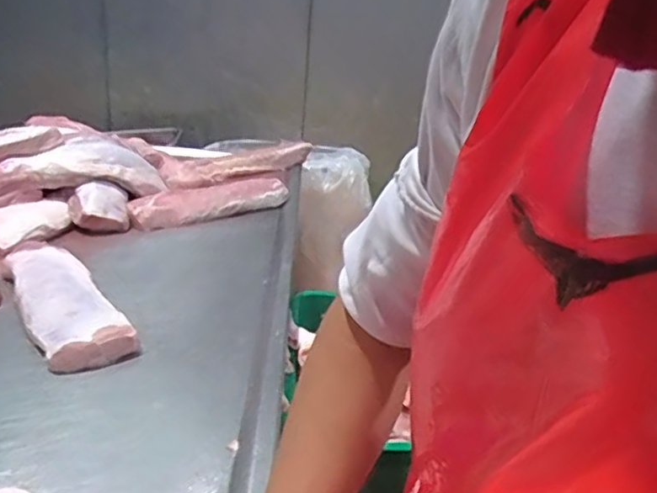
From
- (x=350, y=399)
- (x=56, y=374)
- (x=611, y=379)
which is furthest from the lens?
(x=56, y=374)

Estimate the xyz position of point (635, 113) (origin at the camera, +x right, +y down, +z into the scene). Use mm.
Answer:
(96, -42, 194)

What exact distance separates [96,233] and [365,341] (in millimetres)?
1188

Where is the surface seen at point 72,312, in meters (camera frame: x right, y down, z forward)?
(-0.405, 0.106, 1.026)

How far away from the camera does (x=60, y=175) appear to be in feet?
5.076

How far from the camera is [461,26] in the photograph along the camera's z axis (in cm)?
32.3

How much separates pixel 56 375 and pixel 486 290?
2.784 feet

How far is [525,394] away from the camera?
0.787 ft

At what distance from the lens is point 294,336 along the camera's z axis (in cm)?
119.2

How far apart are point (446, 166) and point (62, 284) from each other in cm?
92.9

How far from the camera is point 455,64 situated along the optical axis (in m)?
0.332

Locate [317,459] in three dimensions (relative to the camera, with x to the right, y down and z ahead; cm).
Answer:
(-0.7, 14.7, 43.2)

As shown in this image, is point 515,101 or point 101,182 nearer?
point 515,101

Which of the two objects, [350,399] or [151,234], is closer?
[350,399]

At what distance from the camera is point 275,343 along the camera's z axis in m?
1.017

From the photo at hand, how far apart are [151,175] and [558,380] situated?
1572 mm

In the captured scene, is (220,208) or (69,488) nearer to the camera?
(69,488)

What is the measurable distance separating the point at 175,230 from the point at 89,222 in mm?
193

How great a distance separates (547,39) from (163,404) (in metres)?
0.769

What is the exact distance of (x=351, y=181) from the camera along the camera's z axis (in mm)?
2471

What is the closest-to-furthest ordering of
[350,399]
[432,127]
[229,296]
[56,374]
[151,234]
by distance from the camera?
[432,127]
[350,399]
[56,374]
[229,296]
[151,234]

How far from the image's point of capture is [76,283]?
1143 mm

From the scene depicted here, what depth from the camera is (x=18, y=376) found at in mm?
935
